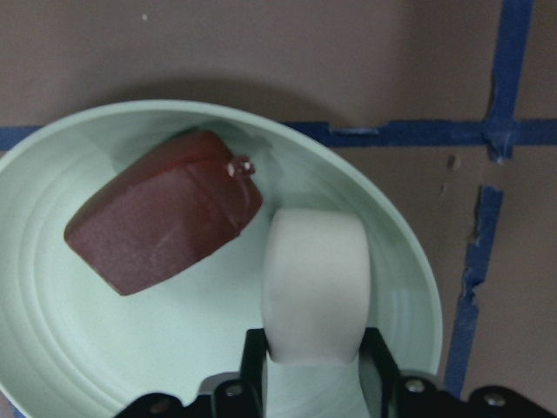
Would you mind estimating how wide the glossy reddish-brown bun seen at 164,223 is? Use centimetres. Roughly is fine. 4 centimetres
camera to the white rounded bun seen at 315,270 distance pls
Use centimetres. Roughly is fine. That's 13 centimetres.
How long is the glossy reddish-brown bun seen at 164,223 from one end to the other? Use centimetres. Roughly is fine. Roughly 6 centimetres at its longest.
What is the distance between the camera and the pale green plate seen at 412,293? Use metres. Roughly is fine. 0.16 metres from the camera.
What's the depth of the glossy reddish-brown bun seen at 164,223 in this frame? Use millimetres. The glossy reddish-brown bun seen at 164,223 sits about 124 millimetres away.
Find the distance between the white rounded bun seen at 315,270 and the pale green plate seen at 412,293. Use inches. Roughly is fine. roughly 2 inches
